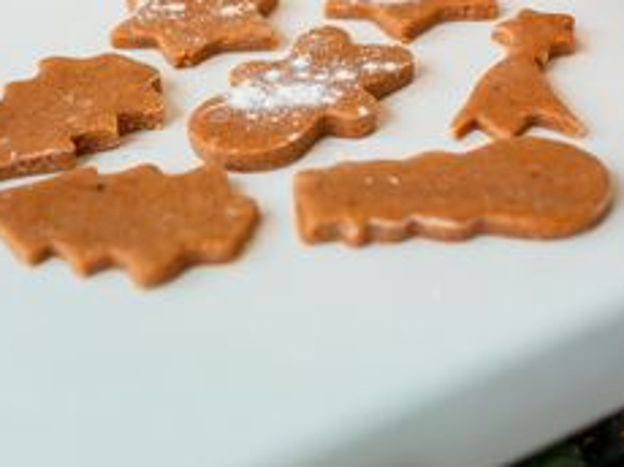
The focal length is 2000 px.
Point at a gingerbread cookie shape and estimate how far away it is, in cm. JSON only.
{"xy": [457, 194], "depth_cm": 65.3}
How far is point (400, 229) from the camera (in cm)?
64.3
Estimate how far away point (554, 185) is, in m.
0.656
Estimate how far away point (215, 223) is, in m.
0.648
